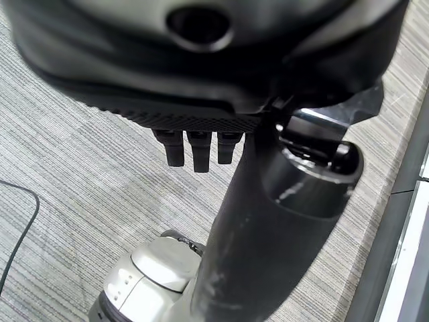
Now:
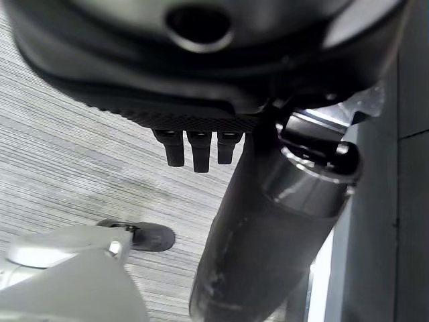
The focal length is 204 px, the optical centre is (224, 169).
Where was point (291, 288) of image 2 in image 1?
on the gripper
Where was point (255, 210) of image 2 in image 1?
on the gripper
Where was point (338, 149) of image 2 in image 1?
on the gripper
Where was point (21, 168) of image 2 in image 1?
[112, 160]
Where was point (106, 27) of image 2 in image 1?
on the gripper
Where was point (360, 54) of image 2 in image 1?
on the gripper
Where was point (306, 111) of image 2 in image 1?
moved
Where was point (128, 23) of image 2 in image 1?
on the gripper
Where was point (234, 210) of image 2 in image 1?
on the gripper
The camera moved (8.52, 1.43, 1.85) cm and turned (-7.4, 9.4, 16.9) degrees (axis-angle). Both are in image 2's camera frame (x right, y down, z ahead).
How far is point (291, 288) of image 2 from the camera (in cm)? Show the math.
Same point in image 1: it moves with the camera, so can't triangulate
Depth ≈ 7.9 cm
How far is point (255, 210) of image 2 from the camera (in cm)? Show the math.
Same point in image 1: it moves with the camera, so can't triangulate
Depth ≈ 7.0 cm
